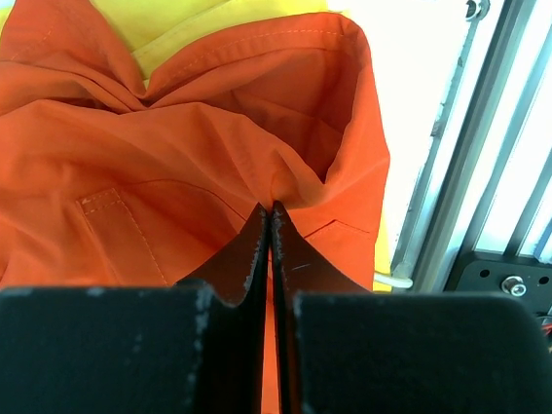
The yellow shorts near (197, 2) or the spot at pixel (278, 199), which one's closer?
Answer: spot at pixel (278, 199)
How far back from the lens is the spot at pixel (263, 33) (inches)? No need to be exact.
Answer: 7
I want to know how far the orange-red shorts near (149, 148) is from the camera. (Unit: inches) No need to be exact.
Answer: 7
Give the depth of the spot at pixel (238, 274) relative to the camera. (Unit: inches) No need to be exact.
Answer: 3
Is the spot at pixel (156, 269) less than 19 inches out from the lens? (Y/N)
Answer: Y
